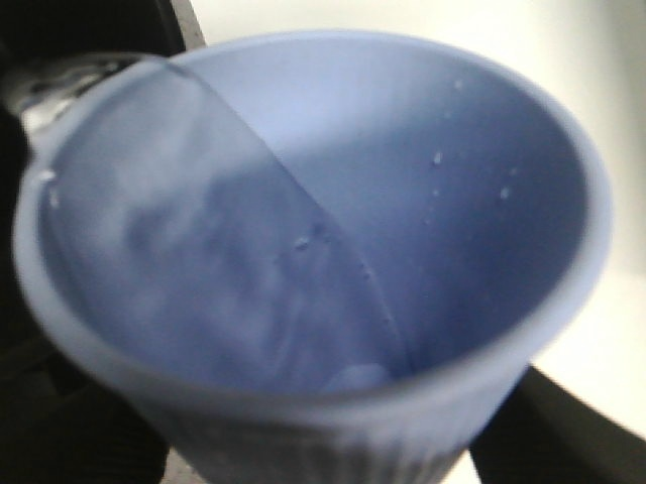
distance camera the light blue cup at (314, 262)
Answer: 13.0 centimeters.
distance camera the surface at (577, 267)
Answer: 6.0 centimeters.
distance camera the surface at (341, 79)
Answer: 10.7 centimeters.
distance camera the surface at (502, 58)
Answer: 31.6 centimeters.
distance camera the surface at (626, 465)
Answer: 6.1 centimeters.
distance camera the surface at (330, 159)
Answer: 11.5 centimeters.
